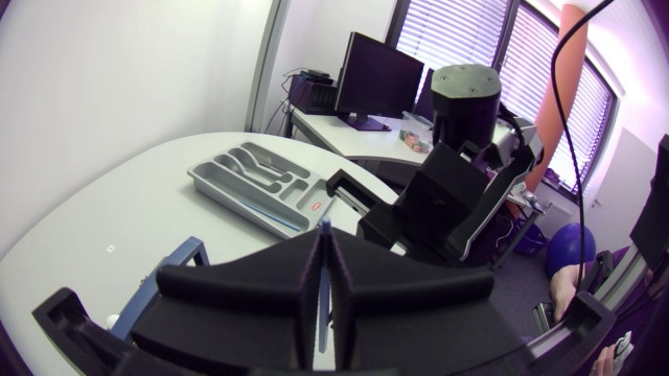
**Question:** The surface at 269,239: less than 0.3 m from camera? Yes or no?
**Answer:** no

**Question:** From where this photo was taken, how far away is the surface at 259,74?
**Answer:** 0.89 m

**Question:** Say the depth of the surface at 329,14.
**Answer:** 1.83 m

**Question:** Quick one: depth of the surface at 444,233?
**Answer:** 0.15 m

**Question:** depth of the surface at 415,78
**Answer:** 1.49 m

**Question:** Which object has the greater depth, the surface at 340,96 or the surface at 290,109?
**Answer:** the surface at 290,109

